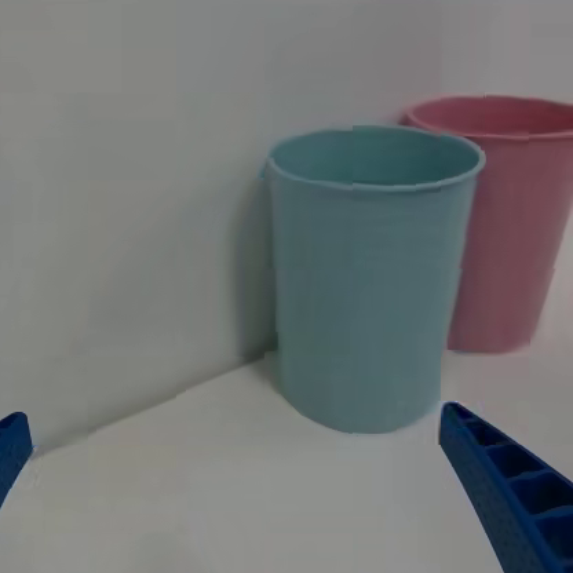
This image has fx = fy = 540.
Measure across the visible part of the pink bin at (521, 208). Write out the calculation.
Actual size: about 26.7 cm
Endpoints: (487, 97), (487, 351)
Apparent size = 351 - 97 = 254 px
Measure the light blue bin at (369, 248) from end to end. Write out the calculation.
Actual size: about 26.3 cm
Endpoints: (324, 423), (382, 127)
Apparent size = sqrt((382 - 324)^2 + (423 - 127)^2) = 302 px
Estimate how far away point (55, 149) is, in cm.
38.5
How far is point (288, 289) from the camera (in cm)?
43.4
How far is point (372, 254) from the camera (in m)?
0.38
